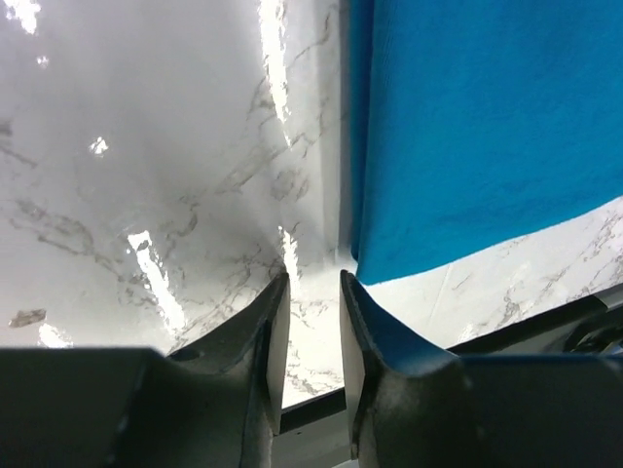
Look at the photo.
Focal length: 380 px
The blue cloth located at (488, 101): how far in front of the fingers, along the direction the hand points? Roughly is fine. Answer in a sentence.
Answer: The forward offset of the blue cloth located at (488, 101) from the gripper's fingertips along the gripper's pointing direction is 3cm.
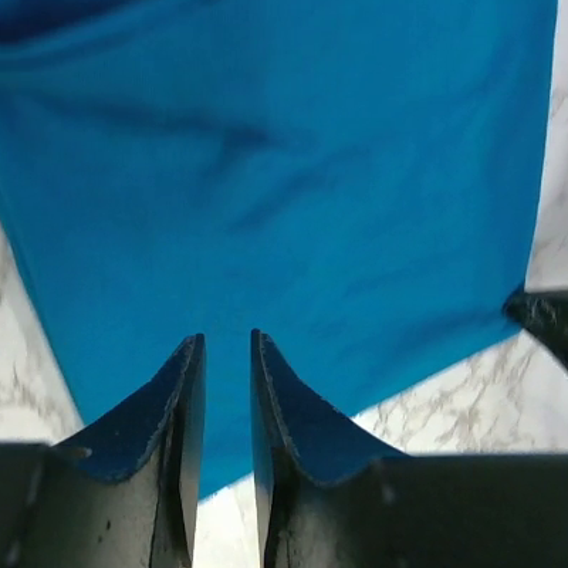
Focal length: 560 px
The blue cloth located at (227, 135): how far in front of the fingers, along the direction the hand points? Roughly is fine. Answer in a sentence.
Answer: The forward offset of the blue cloth located at (227, 135) from the gripper's fingertips along the gripper's pointing direction is 7cm.
